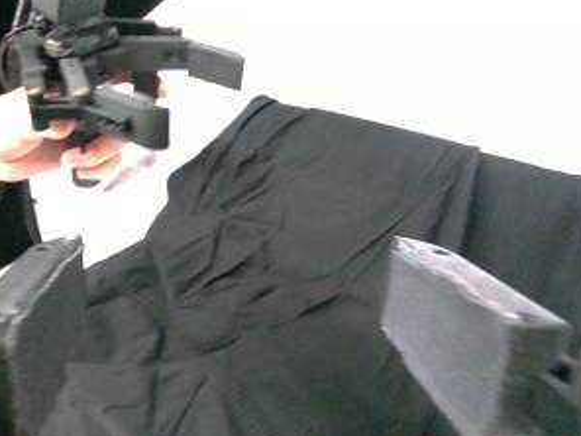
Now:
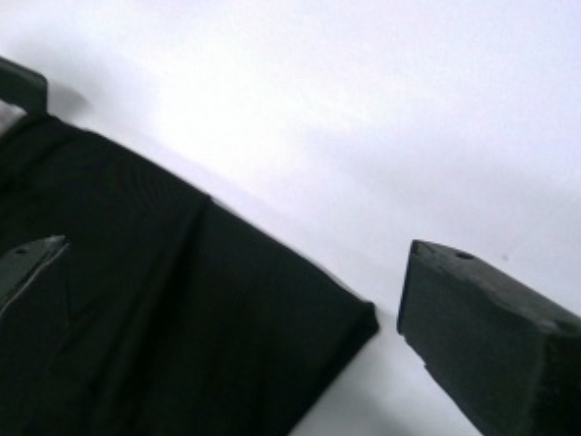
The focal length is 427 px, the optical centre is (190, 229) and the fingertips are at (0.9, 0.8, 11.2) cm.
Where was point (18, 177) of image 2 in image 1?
[262, 149]
